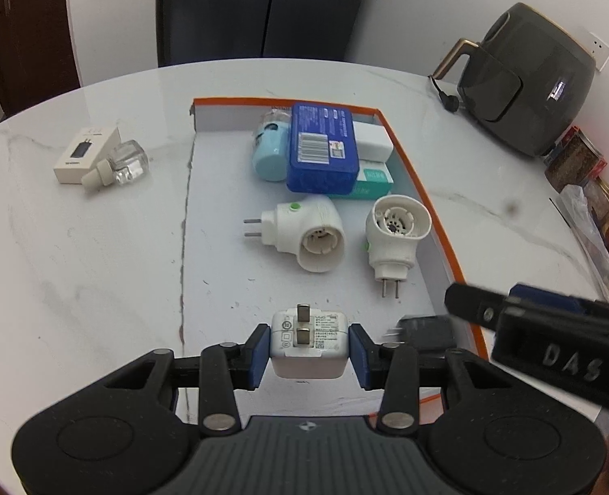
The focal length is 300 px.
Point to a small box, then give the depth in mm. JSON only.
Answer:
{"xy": [85, 153], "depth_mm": 257}

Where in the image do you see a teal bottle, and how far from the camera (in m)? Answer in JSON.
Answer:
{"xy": [268, 155], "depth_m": 0.271}

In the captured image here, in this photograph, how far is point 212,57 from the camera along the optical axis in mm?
1034

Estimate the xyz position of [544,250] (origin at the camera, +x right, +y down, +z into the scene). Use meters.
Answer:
(0.356, -0.002, 0.352)

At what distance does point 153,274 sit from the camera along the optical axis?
0.227 meters

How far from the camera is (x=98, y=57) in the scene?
790 millimetres

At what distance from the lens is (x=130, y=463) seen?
0.134 feet

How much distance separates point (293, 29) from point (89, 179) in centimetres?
116.0

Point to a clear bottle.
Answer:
(122,168)

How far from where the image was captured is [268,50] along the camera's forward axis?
108.7cm

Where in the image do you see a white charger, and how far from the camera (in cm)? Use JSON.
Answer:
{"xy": [309, 342], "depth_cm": 13.3}

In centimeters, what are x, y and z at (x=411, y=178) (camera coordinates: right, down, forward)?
(10.8, -7.1, 29.0)

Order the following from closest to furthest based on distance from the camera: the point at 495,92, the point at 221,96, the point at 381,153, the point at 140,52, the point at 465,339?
1. the point at 465,339
2. the point at 381,153
3. the point at 221,96
4. the point at 495,92
5. the point at 140,52

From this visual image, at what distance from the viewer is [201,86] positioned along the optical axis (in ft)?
1.302

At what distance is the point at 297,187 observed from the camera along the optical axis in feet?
0.810

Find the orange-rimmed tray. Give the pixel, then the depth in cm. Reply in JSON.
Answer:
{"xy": [357, 293], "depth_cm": 24.8}

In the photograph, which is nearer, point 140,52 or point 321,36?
point 140,52

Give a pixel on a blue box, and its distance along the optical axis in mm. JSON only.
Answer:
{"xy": [323, 147], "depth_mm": 238}

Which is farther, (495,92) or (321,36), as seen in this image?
(321,36)

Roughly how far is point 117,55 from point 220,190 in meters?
1.074

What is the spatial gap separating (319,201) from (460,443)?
207 mm

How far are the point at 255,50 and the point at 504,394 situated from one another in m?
1.353

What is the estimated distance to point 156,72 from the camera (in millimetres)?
412
